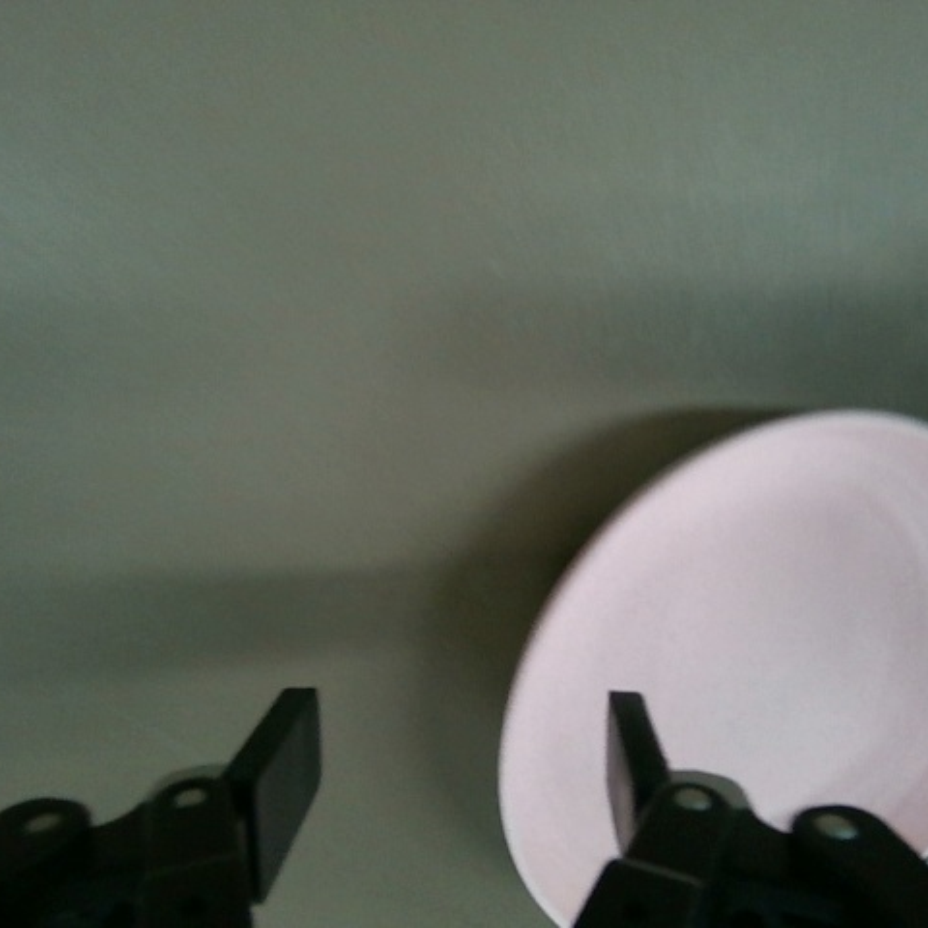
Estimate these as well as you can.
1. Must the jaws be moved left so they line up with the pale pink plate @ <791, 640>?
Nope.
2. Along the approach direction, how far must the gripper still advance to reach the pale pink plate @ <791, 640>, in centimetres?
8.6cm ahead.
